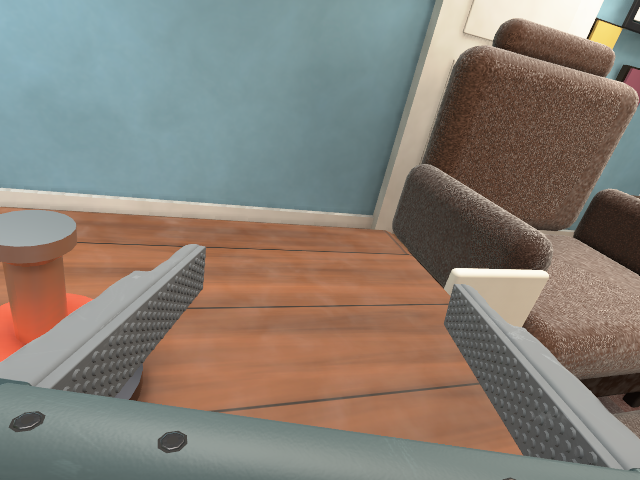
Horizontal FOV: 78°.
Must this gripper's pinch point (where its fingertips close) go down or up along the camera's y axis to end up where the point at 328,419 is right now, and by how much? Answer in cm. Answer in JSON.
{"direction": "down", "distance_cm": 11.2}

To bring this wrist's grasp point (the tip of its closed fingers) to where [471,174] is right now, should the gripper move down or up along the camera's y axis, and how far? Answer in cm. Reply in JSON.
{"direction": "up", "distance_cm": 29.1}

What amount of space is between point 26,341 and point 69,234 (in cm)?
7.5

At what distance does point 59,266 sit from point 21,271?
1.8 cm

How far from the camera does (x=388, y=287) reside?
1.611 ft

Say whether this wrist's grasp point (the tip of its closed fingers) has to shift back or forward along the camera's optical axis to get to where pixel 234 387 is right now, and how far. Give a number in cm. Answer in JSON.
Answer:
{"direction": "forward", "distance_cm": 10.1}

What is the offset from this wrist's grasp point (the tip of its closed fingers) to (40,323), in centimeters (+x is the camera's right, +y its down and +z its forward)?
(-16.8, 2.5, 2.4)

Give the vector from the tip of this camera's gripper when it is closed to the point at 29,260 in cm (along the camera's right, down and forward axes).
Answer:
(-15.4, -1.4, -0.3)

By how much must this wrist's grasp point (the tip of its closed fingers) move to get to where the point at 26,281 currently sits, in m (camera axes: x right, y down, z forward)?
(-0.165, -0.001, 0.009)

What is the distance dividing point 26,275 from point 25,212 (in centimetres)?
3.9

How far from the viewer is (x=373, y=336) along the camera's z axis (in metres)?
0.399

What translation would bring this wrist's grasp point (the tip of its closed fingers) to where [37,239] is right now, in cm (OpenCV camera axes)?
(-15.2, -2.4, 0.1)

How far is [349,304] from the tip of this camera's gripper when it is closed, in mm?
240

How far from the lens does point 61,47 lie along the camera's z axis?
73.22 inches

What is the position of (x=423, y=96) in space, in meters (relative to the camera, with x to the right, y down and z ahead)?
(0.631, -0.875, 2.403)

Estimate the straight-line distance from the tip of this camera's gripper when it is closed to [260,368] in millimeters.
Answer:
158

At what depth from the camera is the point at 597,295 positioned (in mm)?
1393

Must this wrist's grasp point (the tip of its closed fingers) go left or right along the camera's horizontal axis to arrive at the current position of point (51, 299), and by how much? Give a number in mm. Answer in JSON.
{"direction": "left", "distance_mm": 160}

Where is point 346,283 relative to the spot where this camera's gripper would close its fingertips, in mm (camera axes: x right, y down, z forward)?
(28, 29, 272)

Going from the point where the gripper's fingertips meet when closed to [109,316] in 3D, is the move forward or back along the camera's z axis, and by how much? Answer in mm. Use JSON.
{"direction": "back", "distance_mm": 86}
